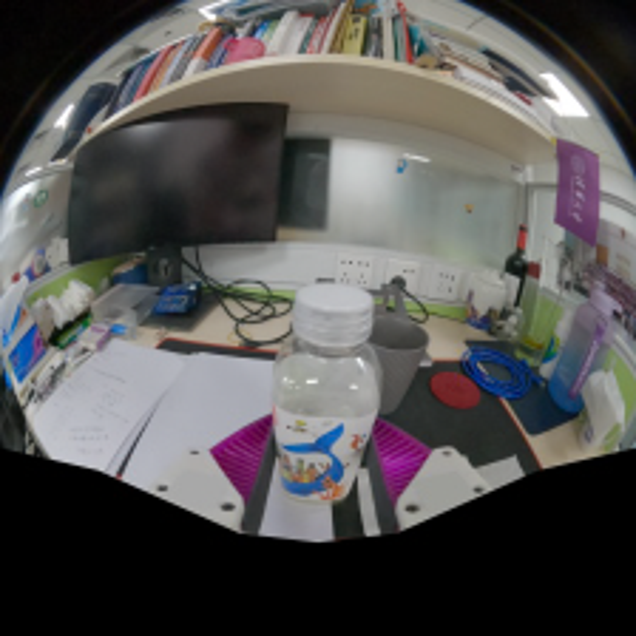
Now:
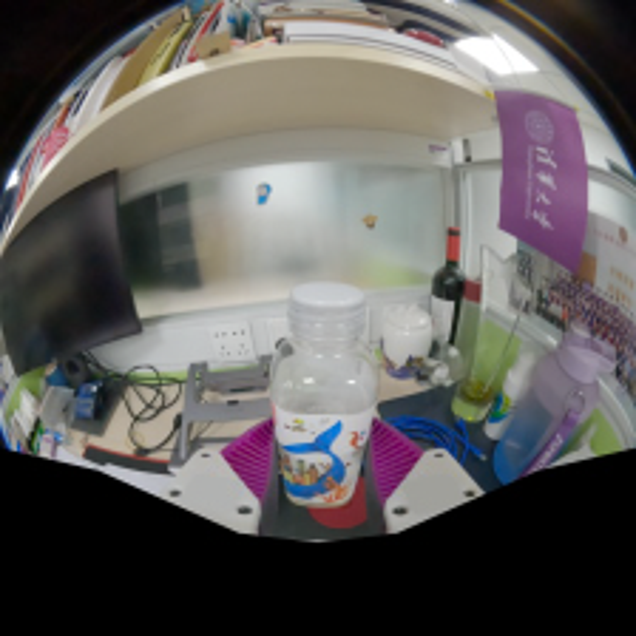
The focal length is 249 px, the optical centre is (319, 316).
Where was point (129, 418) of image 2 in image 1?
[229, 320]
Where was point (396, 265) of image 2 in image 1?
[481, 245]
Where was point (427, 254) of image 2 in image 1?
[502, 243]
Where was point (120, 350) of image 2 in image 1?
[234, 259]
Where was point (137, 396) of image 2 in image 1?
[239, 305]
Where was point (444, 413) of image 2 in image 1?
[510, 356]
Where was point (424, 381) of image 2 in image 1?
[493, 337]
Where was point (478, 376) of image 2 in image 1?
[535, 331]
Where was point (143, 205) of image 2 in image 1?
[297, 144]
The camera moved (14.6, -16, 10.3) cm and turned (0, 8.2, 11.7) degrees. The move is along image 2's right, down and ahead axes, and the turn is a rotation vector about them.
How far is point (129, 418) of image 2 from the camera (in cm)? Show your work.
Match in image 1: (229, 320)
Lens distortion: too large to triangulate
Depth by eye ≈ 36.3 cm
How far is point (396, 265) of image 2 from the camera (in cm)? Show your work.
Match in image 1: (481, 245)
Lens distortion: too large to triangulate
Depth by eye ≈ 49.1 cm
